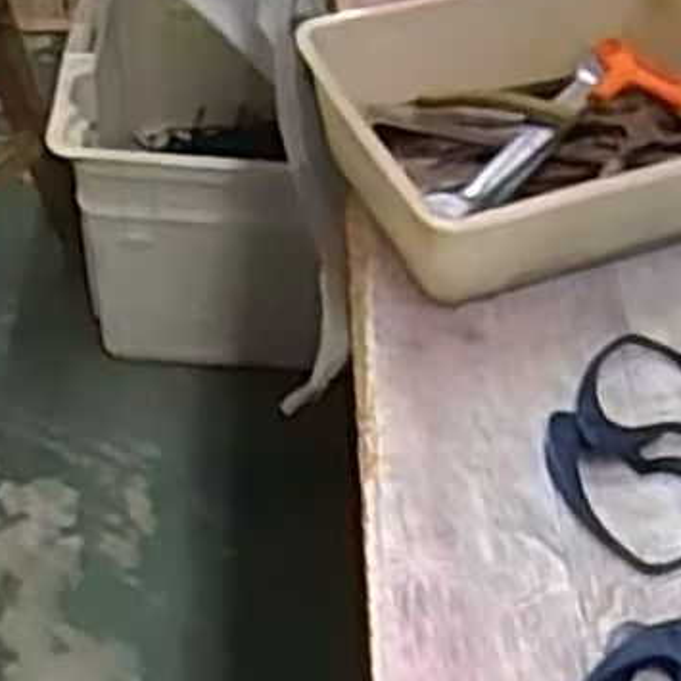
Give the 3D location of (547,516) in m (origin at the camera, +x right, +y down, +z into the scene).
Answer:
(0.079, 0.067, 0.570)

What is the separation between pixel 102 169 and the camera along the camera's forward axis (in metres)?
1.34

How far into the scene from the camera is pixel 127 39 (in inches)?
64.56

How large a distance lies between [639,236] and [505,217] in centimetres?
9.4

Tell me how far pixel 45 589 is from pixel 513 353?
88.1cm

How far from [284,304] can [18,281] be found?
0.35 meters

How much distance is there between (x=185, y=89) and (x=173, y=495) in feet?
1.71

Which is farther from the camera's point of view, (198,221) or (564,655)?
(198,221)

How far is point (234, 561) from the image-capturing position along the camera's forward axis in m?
1.40

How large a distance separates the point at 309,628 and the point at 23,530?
0.31 meters

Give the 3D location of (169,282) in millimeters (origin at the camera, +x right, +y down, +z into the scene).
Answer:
(-175, -59, 1460)

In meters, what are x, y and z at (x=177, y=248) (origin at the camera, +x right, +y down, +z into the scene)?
(-0.163, -0.092, 1.424)

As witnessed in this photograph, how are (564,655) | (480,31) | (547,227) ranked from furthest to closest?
(480,31)
(547,227)
(564,655)

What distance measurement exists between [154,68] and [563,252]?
1.13m

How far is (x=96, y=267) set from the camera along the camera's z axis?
146.8 cm

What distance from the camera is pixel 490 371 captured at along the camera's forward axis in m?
0.63

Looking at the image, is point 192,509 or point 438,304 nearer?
point 438,304

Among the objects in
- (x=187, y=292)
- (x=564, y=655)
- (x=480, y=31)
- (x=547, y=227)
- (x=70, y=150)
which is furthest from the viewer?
(x=187, y=292)

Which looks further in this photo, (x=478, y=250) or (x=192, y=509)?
(x=192, y=509)

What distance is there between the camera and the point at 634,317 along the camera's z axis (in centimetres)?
65.2

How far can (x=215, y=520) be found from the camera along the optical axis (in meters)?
1.44

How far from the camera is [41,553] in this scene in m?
1.42

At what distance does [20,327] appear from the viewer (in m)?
1.59
